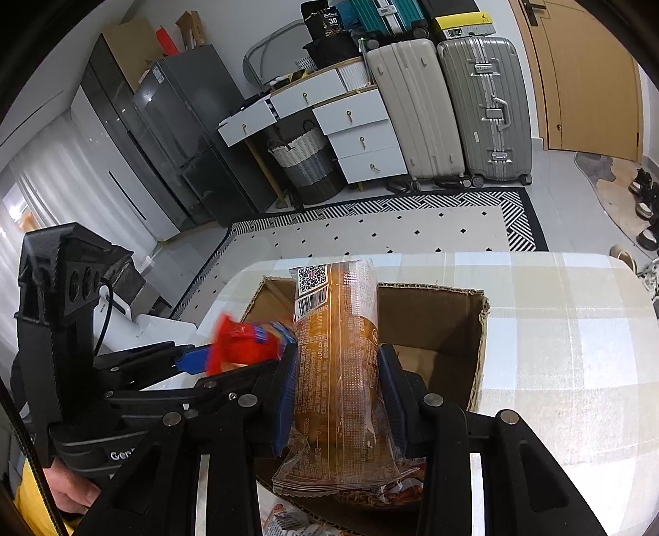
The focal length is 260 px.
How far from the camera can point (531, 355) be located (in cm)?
19.8

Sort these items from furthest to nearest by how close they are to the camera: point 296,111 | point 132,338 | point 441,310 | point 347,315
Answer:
point 296,111 > point 132,338 > point 441,310 > point 347,315

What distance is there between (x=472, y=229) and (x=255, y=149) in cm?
159.4

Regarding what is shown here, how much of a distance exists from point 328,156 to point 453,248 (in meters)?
1.145

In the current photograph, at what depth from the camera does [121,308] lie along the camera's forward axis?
85.1 centimetres

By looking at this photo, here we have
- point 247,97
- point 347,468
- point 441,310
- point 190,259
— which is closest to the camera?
point 347,468

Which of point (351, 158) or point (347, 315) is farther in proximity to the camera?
point (351, 158)

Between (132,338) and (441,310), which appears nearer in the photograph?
(441,310)

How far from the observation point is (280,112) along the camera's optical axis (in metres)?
1.423

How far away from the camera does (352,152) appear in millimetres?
1546

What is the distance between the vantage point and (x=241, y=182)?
196.7cm

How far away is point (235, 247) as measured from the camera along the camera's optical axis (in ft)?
6.794

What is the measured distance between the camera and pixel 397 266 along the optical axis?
370mm

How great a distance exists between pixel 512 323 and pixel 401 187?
1499 mm

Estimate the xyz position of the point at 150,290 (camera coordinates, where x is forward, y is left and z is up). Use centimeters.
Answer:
(160.9, 134.6, -14.5)

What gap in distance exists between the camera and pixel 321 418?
0.316 ft

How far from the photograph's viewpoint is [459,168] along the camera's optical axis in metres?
1.322

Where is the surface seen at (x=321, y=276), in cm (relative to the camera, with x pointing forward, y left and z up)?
(14.6, 0.5, -0.5)

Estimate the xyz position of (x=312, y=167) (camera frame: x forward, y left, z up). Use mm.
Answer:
(1747, 125, 714)

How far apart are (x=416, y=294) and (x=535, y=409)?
0.566 ft

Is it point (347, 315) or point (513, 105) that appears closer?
point (347, 315)

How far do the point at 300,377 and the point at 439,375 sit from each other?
0.178 metres

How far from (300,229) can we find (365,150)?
68.2 cm
